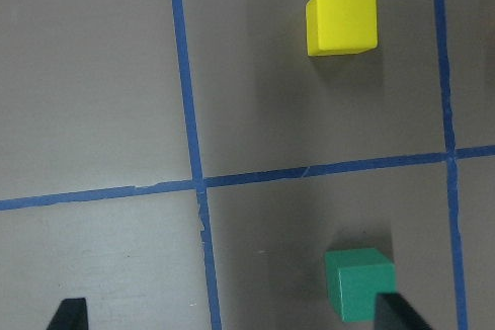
In the photo, does the green cube at (x=357, y=272) appear to the left of the hand?
no
What's the fingertip-to-target distance if the target is the yellow cube at (x=342, y=16) in inches?
12.0 in
Report the distance the green cube at (x=357, y=272) lies ahead of the fingertips along the gripper's heading. In inches, please.
9.5 in
